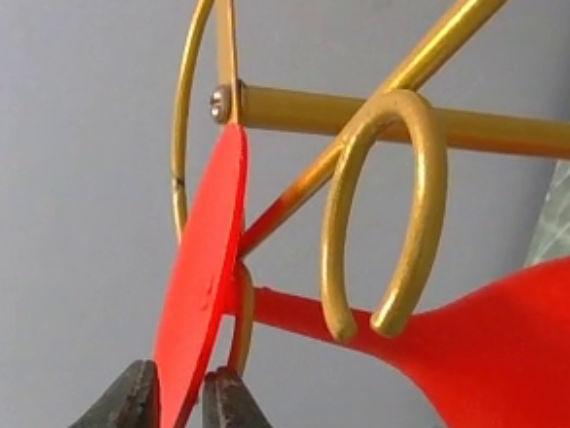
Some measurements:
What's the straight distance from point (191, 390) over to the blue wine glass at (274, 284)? no blue wine glass in view
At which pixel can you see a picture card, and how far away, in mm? not in frame
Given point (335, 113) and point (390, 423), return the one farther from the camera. point (390, 423)
